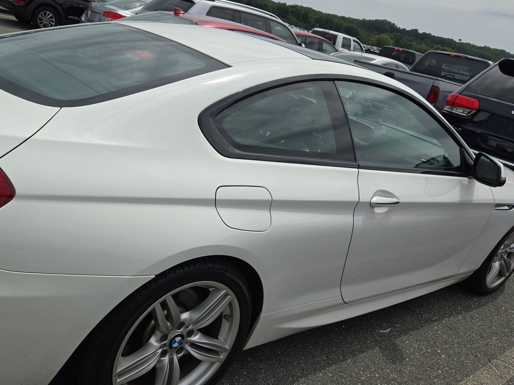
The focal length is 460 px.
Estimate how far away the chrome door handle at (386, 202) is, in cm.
202.6
